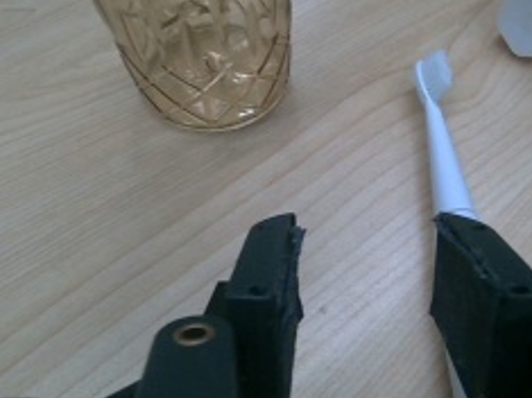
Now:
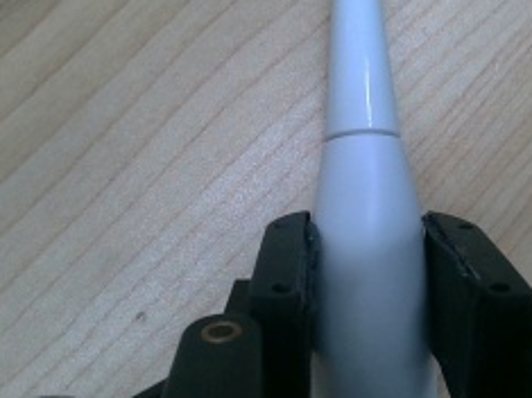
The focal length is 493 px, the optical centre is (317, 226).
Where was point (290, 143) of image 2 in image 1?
[412, 222]
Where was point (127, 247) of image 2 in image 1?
[317, 269]
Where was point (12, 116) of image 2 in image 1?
[257, 196]
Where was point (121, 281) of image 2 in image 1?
[312, 288]
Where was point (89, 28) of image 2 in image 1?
[302, 157]
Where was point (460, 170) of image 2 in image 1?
[511, 243]
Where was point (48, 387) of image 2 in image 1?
hidden
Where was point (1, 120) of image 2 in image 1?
[250, 198]
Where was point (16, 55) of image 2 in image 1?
[262, 167]
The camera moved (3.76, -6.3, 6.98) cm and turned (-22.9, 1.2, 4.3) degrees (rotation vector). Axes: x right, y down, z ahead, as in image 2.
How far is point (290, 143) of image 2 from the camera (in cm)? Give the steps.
Same point in image 1: (412, 222)
Lens distortion: small
Without the rotation = (412, 222) rotated by (22.9, -1.2, -4.3) degrees = (401, 6)
Shift in y = 6 - 143 = -137 px
Pixels from centre = 6 - 226 = -220 px
Depth = (focal length * move down - pixels from centre * move ahead) / shift = (493 * (-6.3) - (-220) * 6.98) / (-137) = (-3105.9 - (-1535.6)) / (-137) = -1570.3 / (-137) = 11.5 cm
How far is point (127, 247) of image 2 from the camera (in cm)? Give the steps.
Same point in image 1: (317, 269)
Lens distortion: small
Without the rotation = (317, 269) rotated by (22.9, -1.2, -4.3) degrees = (302, 67)
Shift in y = 67 - 247 = -180 px
Pixels from centre = 67 - 226 = -159 px
Depth = (focal length * move down - pixels from centre * move ahead) / shift = (493 * (-6.3) - (-159) * 6.98) / (-180) = (-3105.9 - (-1109.82)) / (-180) = -1996.08 / (-180) = 11.1 cm
